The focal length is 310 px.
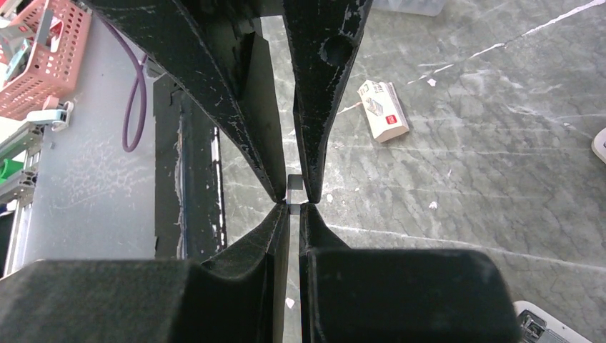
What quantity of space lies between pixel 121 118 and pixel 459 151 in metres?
0.53

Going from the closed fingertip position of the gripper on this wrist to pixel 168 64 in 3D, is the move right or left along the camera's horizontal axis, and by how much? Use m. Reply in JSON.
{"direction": "left", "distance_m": 0.030}

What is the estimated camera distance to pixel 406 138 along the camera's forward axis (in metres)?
0.28

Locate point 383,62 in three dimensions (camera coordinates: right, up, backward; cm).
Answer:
(7.5, 10.8, -31.0)

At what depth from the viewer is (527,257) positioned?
0.709 feet

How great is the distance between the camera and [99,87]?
0.59 m

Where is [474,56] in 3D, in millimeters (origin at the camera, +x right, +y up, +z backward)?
(145, 99, -268)

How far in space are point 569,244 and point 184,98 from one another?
45.9 centimetres

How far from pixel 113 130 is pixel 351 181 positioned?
0.45 metres

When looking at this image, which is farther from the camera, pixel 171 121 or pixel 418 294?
pixel 171 121

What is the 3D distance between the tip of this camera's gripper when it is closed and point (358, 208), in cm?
14.7

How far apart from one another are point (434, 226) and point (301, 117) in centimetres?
19.7

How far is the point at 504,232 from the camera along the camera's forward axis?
0.23 metres

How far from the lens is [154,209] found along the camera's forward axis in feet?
1.39

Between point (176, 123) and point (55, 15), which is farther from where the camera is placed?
point (55, 15)

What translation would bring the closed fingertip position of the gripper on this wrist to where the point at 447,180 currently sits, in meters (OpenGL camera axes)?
(0.120, 0.010, -0.105)

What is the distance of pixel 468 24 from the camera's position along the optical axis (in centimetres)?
27.7

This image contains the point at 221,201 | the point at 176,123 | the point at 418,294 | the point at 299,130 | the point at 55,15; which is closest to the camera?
the point at 418,294

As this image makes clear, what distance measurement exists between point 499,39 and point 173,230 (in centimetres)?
40.5

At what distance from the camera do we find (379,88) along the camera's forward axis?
282 mm

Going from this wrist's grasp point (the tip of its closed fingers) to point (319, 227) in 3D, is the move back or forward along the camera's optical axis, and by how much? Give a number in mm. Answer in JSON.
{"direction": "back", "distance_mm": 43}

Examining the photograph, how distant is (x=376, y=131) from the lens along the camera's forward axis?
0.906ft

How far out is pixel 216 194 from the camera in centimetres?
37.7

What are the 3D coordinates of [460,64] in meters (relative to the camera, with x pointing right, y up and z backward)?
(0.134, 0.093, -0.272)

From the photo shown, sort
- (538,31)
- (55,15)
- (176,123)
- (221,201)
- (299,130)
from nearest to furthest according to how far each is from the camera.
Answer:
(299,130)
(538,31)
(221,201)
(176,123)
(55,15)

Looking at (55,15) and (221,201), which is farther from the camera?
(55,15)

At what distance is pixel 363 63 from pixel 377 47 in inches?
0.85
